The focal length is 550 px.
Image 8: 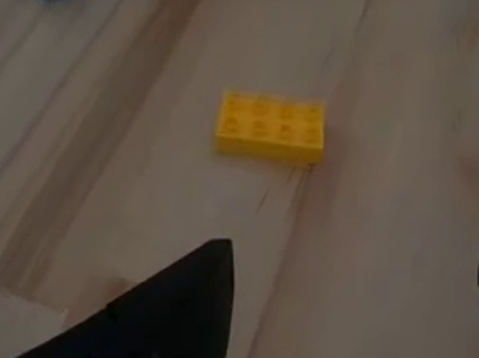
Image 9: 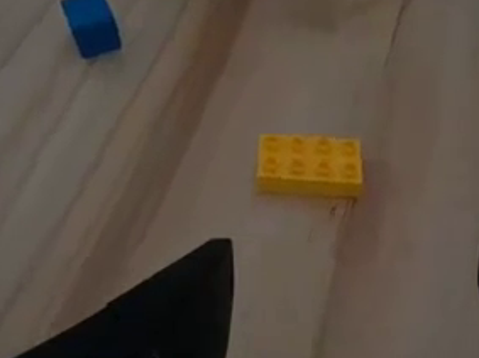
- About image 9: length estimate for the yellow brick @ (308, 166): 6.6 centimeters
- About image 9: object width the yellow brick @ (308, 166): 3.8 centimeters
